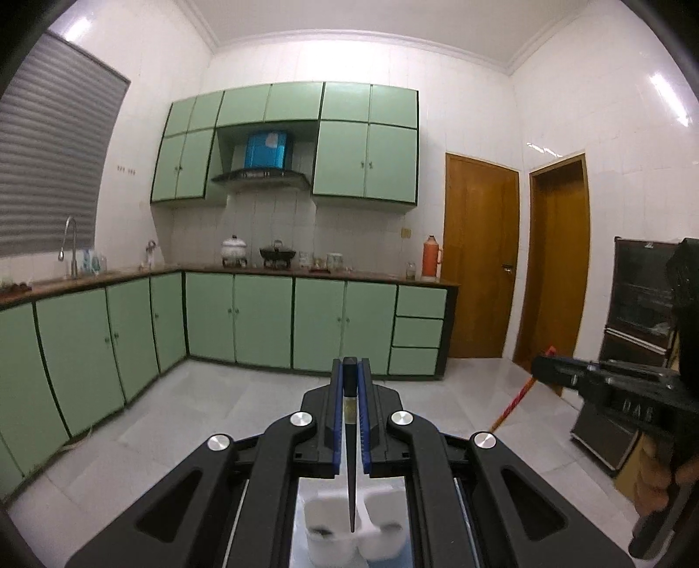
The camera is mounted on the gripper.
How far back from the point at column 169, row 279 is the point at column 433, row 105 along the optical axis? (Unit: feet) Answer: 1.5 ft
Say the depth of the point at column 257, row 84. (Unit: feet) Answer: 5.5 ft
Camera-to-point at column 394, row 344 range? (Unit: feet) Answer: 6.4 ft
